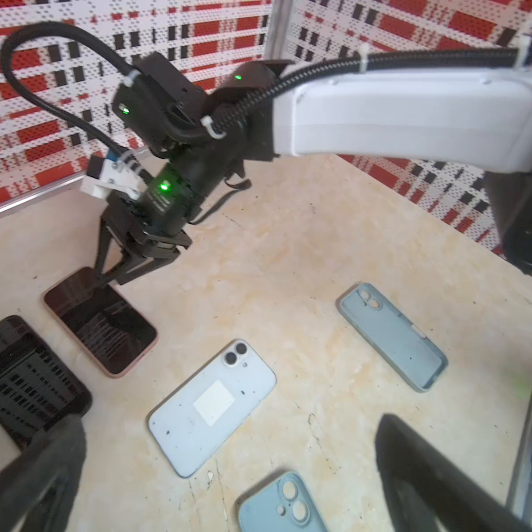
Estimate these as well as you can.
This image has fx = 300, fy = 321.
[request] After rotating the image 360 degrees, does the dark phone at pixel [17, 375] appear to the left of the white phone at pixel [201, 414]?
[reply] yes
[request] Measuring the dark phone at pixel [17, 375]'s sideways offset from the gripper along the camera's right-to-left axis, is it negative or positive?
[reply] positive
